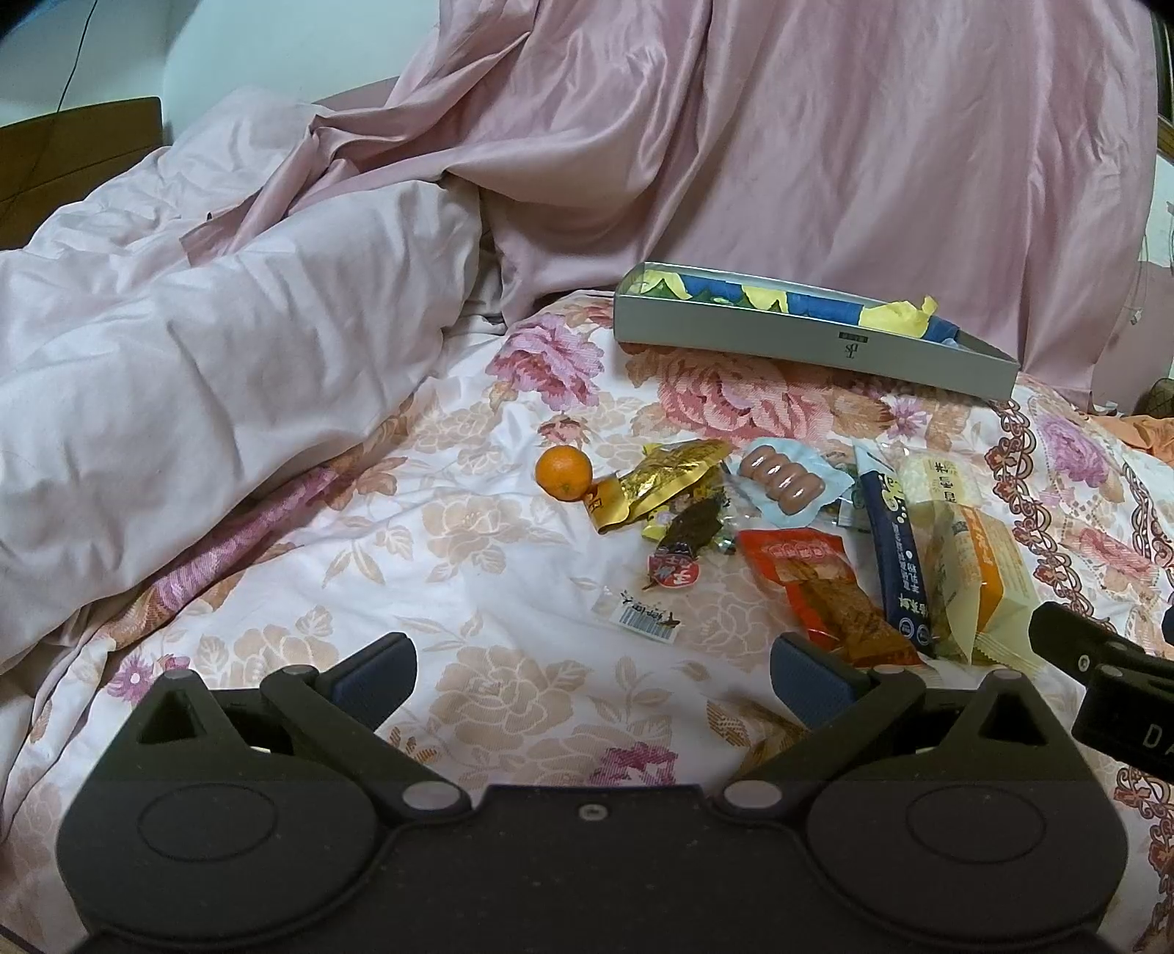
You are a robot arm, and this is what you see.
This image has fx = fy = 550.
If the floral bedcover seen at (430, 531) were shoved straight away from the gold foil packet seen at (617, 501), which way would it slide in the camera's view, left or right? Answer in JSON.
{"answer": "left"}

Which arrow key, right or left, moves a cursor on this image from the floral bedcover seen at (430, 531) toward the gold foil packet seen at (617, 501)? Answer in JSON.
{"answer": "right"}

